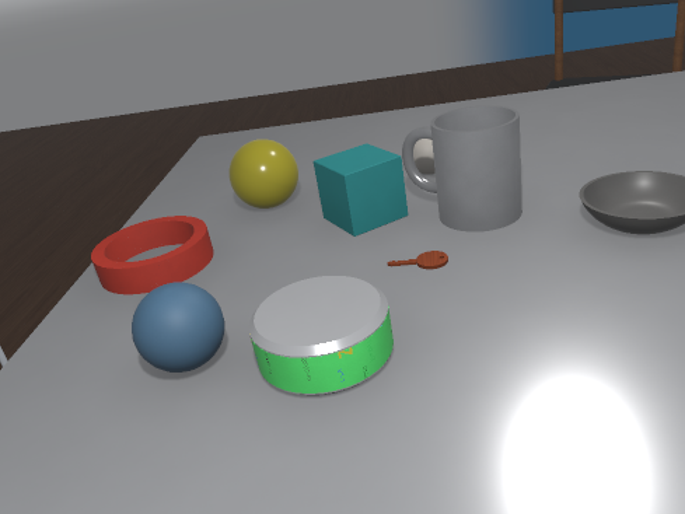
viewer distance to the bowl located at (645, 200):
19.8 in
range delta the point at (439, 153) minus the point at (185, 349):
5.0 in
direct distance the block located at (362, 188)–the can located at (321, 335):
8.0 in
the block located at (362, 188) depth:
20.8 in
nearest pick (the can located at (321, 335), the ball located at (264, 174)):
the can
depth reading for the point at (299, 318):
14.7 in
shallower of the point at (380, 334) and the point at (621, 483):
the point at (621, 483)
